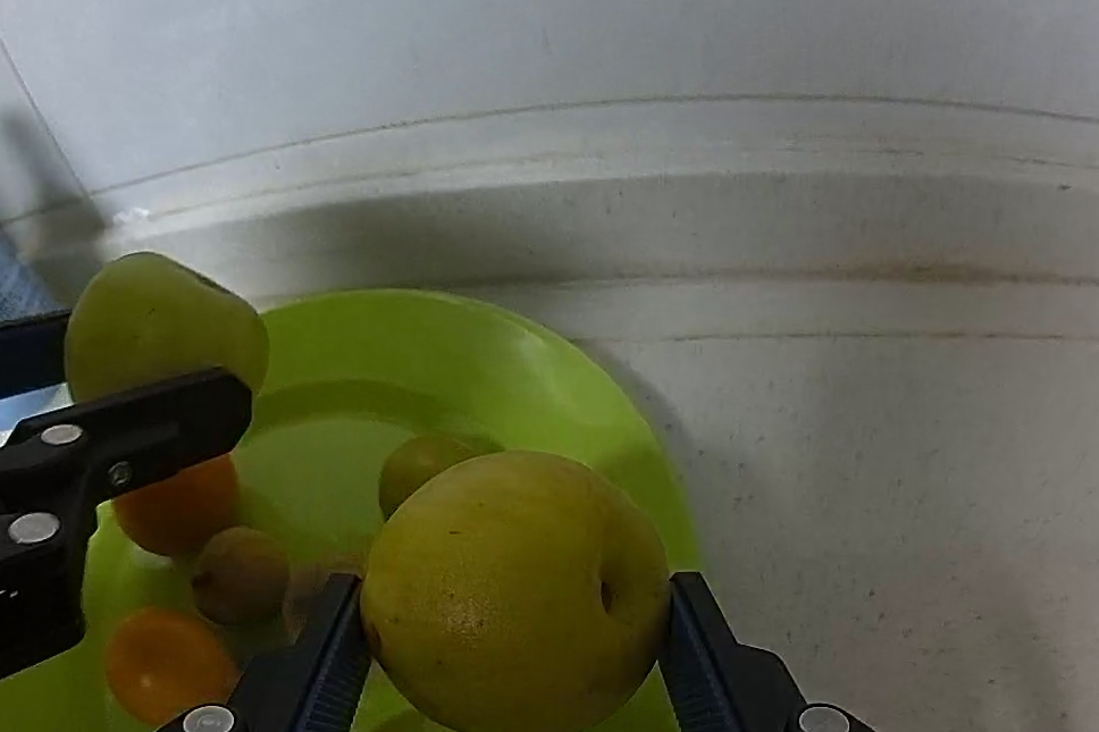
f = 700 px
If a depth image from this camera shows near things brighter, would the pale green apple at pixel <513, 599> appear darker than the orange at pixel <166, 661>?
No.
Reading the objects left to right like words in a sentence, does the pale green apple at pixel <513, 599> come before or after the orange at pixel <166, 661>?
After.
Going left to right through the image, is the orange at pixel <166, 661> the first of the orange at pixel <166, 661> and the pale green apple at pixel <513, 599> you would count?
Yes.
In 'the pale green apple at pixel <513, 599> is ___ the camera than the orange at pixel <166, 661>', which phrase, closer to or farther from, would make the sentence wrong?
Farther from.
